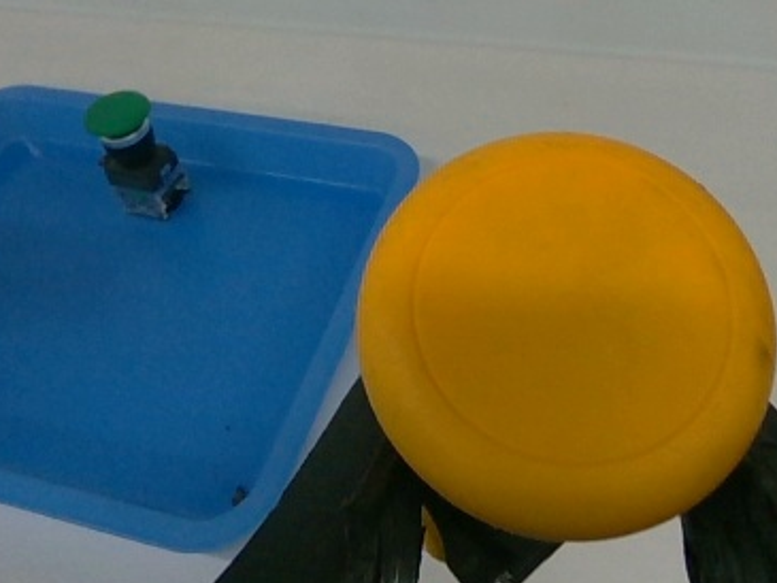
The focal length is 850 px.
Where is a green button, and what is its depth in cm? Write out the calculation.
Pixel: (116, 115)
Endpoints: (86, 113), (147, 113)
Size in the image = 147 - 86 = 61 px
True size ≈ 3.6 cm
Depth = focal length * true size / size in the image = 850 * 3.6 / 61 = 50.2 cm
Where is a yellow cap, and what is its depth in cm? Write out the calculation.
Pixel: (569, 318)
Endpoints: (358, 337), (773, 337)
Size in the image = 773 - 358 = 415 px
True size ≈ 3.6 cm
Depth = focal length * true size / size in the image = 850 * 3.6 / 415 = 7.4 cm
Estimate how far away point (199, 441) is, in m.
0.409
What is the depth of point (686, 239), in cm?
7.7
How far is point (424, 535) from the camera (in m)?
0.083
